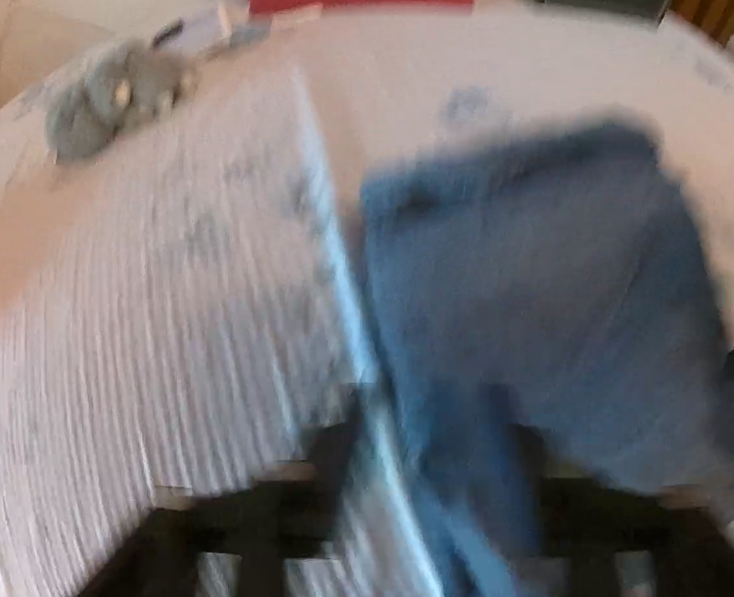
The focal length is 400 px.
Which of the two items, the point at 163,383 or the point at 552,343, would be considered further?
the point at 163,383

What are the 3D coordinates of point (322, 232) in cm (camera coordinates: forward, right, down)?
(24.1, -2.8, -4.0)

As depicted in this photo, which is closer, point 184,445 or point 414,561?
point 414,561

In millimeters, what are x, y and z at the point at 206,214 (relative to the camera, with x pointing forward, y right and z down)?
(251, -110, -55)

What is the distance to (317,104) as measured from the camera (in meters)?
0.294

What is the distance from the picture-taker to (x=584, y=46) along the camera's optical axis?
351 millimetres

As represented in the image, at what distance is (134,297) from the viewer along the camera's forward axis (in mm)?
227

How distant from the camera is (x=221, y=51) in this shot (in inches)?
13.51

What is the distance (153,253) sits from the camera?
24.0 centimetres

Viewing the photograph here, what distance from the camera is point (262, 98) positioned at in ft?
0.990

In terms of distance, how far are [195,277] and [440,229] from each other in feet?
0.491

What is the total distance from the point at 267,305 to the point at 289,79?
0.216m

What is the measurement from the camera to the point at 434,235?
202mm

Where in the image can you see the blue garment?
[529, 267]

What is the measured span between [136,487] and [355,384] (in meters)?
0.141

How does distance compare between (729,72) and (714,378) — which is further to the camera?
(729,72)

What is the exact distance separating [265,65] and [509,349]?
1.082ft

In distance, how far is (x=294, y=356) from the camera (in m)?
0.209
